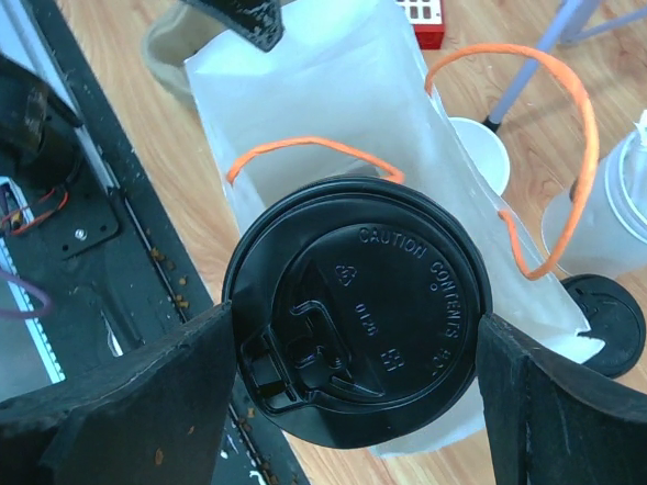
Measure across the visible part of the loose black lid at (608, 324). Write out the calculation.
Physical size ≈ 8.1 cm
Edges: (597, 276), (621, 375)
Apparent size = √((621 - 597)² + (375 - 276)²) = 102 px
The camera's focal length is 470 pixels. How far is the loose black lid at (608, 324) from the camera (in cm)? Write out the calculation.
Depth = focal length · physical size / apparent size = 470 · 8.1 / 102 = 37.3 cm
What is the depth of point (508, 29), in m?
0.56
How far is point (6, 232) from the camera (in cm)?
46.9
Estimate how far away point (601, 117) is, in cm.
54.0
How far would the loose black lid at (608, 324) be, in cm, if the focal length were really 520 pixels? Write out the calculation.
Depth = focal length · physical size / apparent size = 520 · 8.1 / 102 = 41.3 cm
